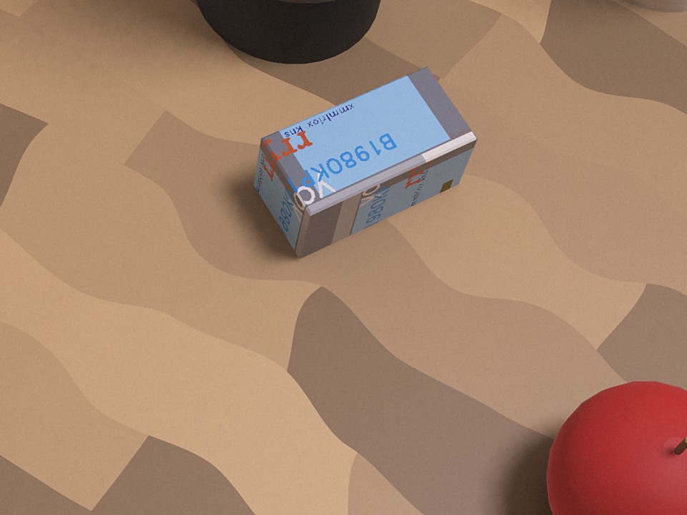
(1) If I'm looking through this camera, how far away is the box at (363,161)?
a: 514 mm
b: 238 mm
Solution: a
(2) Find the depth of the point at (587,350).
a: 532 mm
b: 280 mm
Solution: a
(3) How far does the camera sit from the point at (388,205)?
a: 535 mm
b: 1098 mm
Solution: a
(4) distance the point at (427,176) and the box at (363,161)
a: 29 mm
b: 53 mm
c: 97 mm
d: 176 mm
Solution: a
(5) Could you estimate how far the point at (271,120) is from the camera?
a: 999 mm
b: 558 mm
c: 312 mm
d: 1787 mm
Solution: b
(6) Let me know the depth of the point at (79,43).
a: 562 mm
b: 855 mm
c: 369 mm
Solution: a
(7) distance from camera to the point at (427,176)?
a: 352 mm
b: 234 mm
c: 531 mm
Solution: c
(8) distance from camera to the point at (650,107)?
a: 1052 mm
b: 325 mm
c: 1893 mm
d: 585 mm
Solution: d
